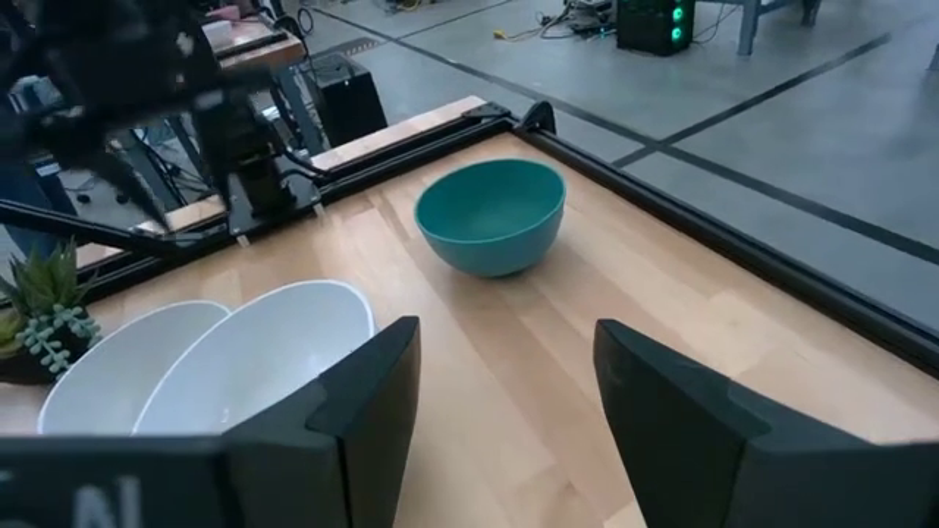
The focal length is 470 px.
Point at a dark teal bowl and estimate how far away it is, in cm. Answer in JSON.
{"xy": [492, 213], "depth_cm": 53.8}
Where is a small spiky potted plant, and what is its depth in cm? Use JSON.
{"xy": [44, 314], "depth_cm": 46.6}
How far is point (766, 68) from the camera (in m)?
2.892
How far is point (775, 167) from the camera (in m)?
2.102
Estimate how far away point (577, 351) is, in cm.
38.7
